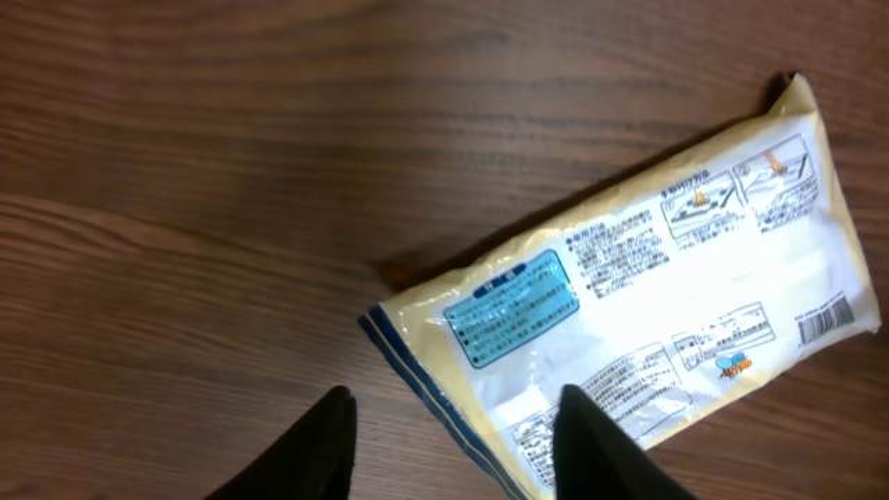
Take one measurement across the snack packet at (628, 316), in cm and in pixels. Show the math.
Physical span ≈ 21.0 cm
Edges: (441, 419), (843, 199)
Apparent span = √((843 - 441)² + (419 - 199)²) = 458 px
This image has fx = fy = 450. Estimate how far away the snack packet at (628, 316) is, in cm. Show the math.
Distance = focal length × physical span / apparent span = 450 × 21.0 / 458 = 20.6 cm
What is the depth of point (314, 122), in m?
0.204
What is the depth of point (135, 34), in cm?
18.9
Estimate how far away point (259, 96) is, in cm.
19.9
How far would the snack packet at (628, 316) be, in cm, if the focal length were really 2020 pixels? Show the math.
Distance = focal length × physical span / apparent span = 2020 × 21.0 / 458 = 92.6 cm
